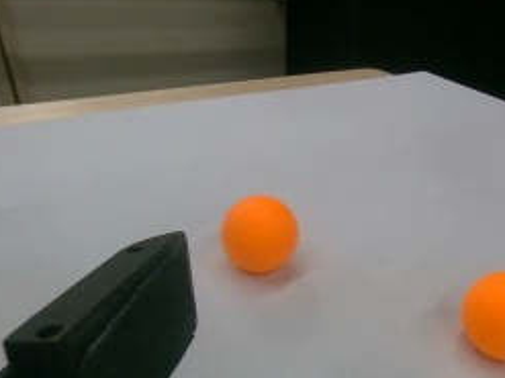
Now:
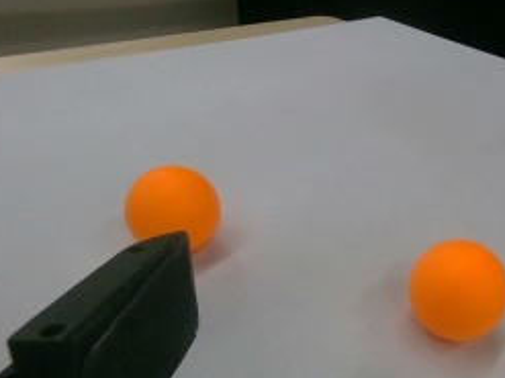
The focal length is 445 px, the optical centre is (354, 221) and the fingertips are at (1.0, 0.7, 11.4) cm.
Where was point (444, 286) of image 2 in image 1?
[495, 309]
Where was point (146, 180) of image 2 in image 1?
[238, 208]
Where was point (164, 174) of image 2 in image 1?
[253, 203]
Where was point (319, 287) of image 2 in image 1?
[380, 308]
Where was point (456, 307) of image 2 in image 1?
out of view
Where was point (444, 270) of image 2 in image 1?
[494, 296]
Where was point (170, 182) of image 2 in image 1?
[258, 211]
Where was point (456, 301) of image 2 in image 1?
out of view
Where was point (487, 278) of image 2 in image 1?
out of view
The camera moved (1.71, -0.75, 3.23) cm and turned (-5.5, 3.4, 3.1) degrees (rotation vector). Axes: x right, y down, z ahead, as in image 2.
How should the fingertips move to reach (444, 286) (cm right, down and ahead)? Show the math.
Match in image 1: (495, 309)
Lens distortion: small
Corrected for the turn = (495, 309) rotated by (5.5, -3.4, -3.1) degrees = (468, 257)
Parallax in y = 257 − 286 = -29 px
Pixels from centre = 257 − 221 = 36 px
Depth = (focal length × move down − pixels from centre × move ahead) ÷ parallax = (445 × (-0.75) − 36 × 3.23) ÷ (-29) = (-333.75 − 116.28) ÷ (-29) = -450.03 ÷ (-29) = 15.5 cm
Right of the camera = (x − centre x) × depth ÷ focal length = (444 − 354) × 15.5 ÷ 445 = 3.1 cm
Down from the camera = (y − centre y) × depth ÷ focal length = (286 − 221) × 15.5 ÷ 445 = 2.3 cm
From the fingertips = (right, down, depth) − fingertips = (3.1, 2.3, 15.5) − (1.0, 0.7, 11.4) = (2.1, 1.6, 4.1) cm
Would the fingertips close on that exact spot? no
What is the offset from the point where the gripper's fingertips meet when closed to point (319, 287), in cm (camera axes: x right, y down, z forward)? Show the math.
Match in image 1: (380, 308)
Lens distortion: small
Corrected for the turn = (380, 308) rotated by (5.5, -3.4, -3.1) degrees = (357, 263)
Parallax in x = 357 − 319 = 38 px
Pixels from centre = 357 − 354 = 3 px
Depth = (focal length × move right − pixels from centre × move ahead) ÷ parallax = (445 × 1.71 − 3 × 3.23) ÷ 38 = (760.95 − 9.69) ÷ 38 = 751.26 ÷ 38 = 19.8 cm
Right of the camera = (x − centre x) × depth ÷ focal length = (319 − 354) × 19.8 ÷ 445 = -1.6 cm
Down from the camera = (y − centre y) × depth ÷ focal length = (287 − 221) × 19.8 ÷ 445 = 2.9 cm
From the fingertips = (right, down, depth) − fingertips = (-1.6, 2.9, 19.8) − (1.0, 0.7, 11.4) = (-2.6, 2.2, 8.4) cm
Would the fingertips close on that exact spot? no
